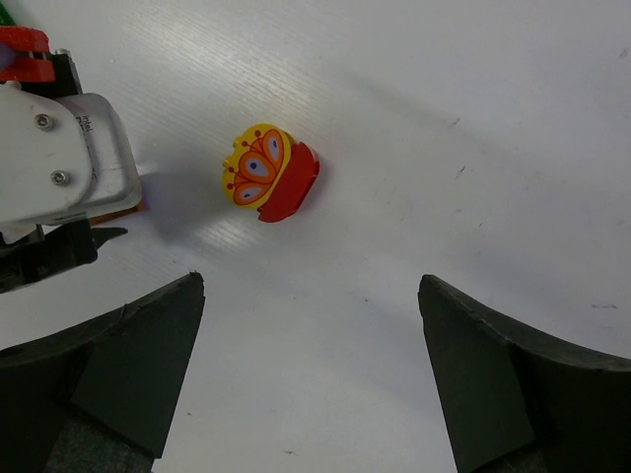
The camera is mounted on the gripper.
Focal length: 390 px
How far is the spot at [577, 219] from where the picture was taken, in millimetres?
approx. 287 millimetres
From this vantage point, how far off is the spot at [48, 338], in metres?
approx. 0.087 metres
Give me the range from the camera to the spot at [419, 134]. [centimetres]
approx. 29.0 centimetres
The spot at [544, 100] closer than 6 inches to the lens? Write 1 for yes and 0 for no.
0
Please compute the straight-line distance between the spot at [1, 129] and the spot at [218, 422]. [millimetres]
approx. 299 millimetres
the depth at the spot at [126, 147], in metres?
approx. 0.151 metres
